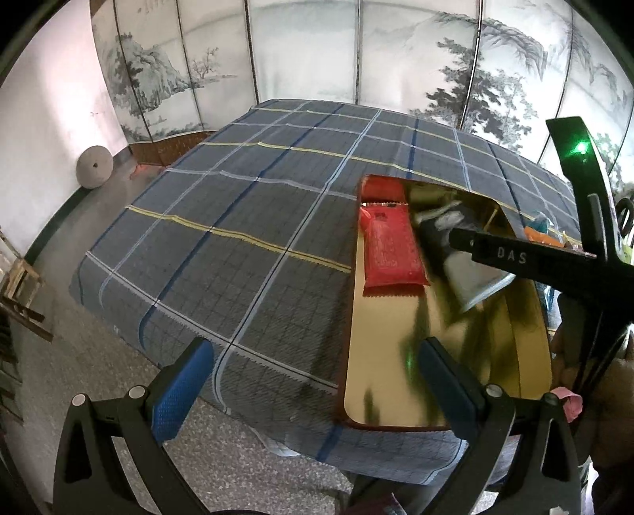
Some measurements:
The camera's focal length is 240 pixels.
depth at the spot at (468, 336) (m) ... 0.188
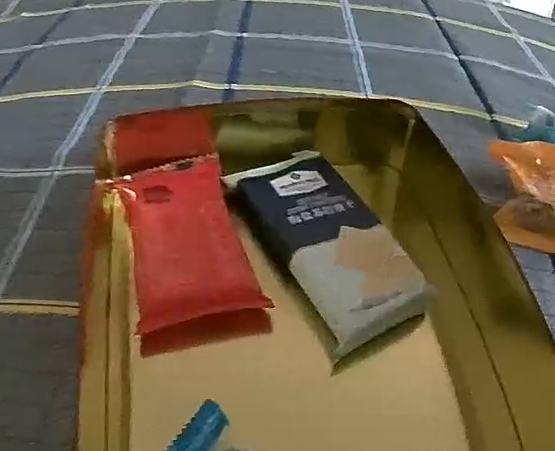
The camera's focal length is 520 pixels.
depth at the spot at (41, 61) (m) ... 0.446
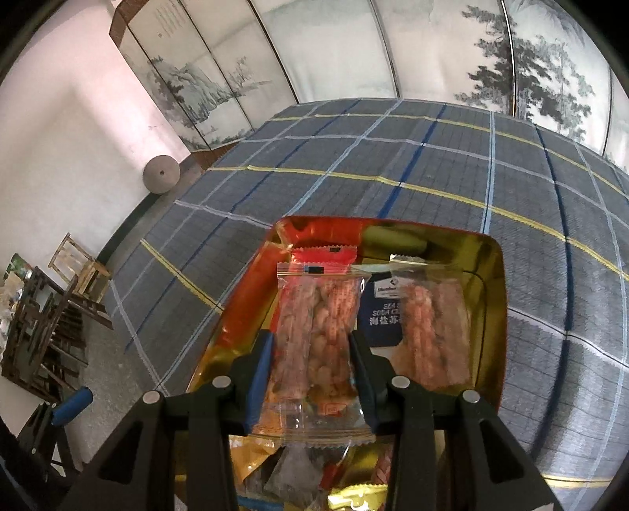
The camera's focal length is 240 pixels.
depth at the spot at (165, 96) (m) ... 1.264
